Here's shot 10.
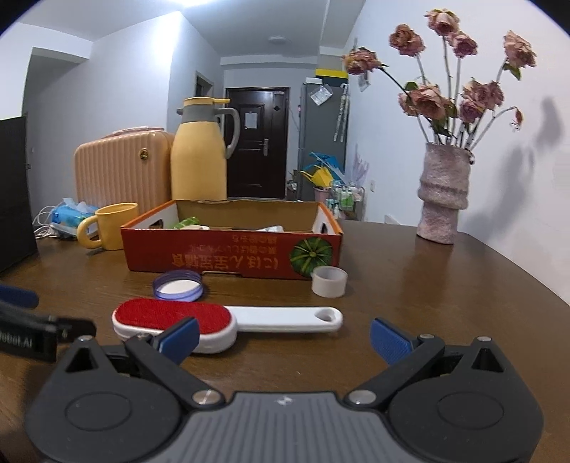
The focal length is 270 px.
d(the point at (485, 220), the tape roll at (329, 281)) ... 62.9 cm
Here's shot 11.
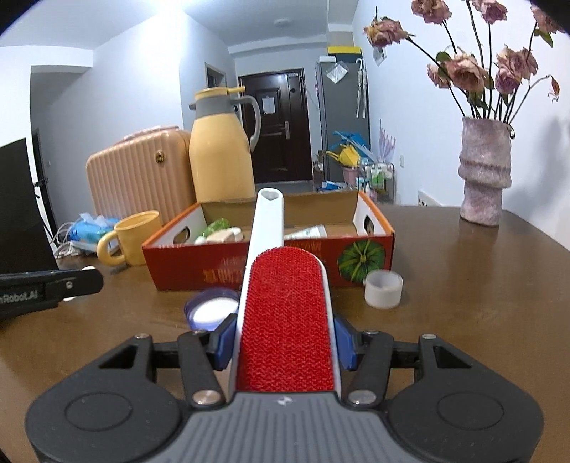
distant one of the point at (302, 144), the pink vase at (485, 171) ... the point at (302, 144)
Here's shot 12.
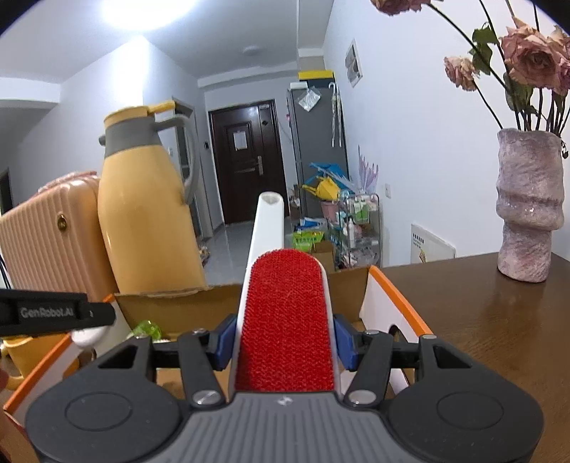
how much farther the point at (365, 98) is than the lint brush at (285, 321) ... 150.5 cm
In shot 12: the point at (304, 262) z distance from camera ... 15.9 cm
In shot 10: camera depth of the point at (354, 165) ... 245.5 cm
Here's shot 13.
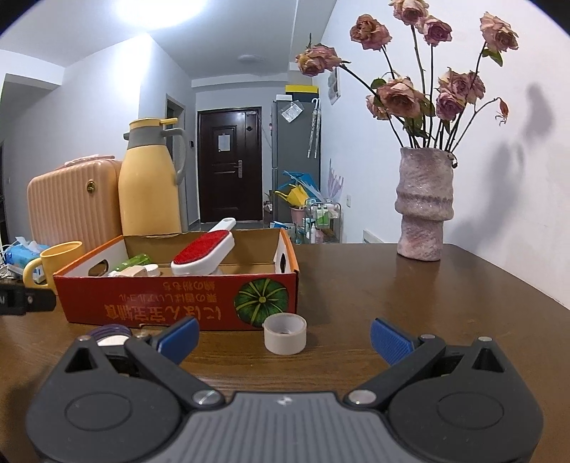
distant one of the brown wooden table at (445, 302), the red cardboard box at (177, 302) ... the brown wooden table
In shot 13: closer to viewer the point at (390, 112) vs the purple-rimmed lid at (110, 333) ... the purple-rimmed lid at (110, 333)
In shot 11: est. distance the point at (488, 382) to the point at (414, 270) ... 32.4 cm
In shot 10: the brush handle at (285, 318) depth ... 25.3 cm
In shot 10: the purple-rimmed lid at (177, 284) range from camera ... 33.9 cm
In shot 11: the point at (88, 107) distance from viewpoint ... 232.0 cm
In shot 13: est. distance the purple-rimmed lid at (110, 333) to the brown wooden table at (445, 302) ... 45.7 cm
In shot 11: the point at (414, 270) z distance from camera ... 34.8 cm
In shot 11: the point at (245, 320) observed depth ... 12.5 cm
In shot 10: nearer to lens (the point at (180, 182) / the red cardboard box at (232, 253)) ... the red cardboard box at (232, 253)
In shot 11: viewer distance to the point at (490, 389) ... 4.7 cm
